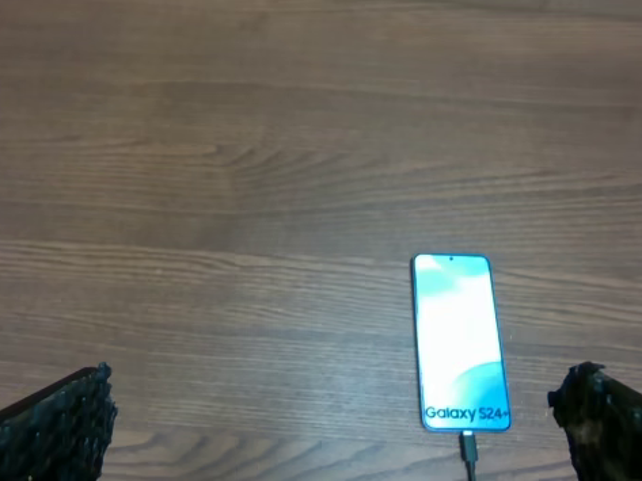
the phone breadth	3.0 inches
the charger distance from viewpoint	14.2 inches
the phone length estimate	6.1 inches
